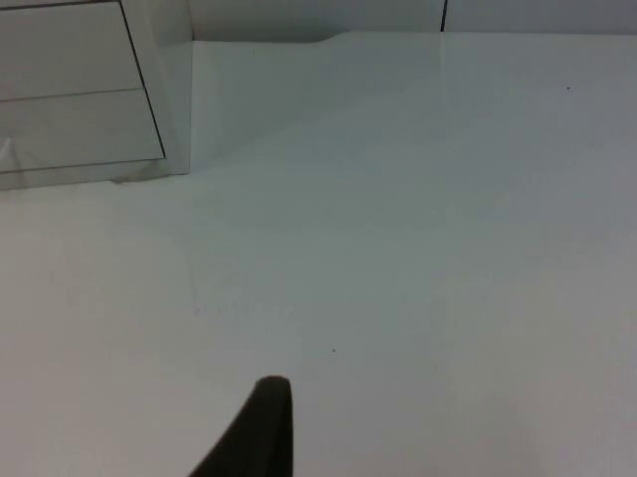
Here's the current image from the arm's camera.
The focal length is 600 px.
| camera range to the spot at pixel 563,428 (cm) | 41 |
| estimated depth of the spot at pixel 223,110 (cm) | 64 |
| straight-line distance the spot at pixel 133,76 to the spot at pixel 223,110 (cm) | 16 |
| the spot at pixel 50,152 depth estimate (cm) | 54 |
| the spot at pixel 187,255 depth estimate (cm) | 51 |
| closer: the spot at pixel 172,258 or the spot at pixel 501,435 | spot at pixel 501,435 |
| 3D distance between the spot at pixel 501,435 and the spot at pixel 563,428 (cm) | 4 |
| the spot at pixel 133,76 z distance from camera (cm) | 49 |
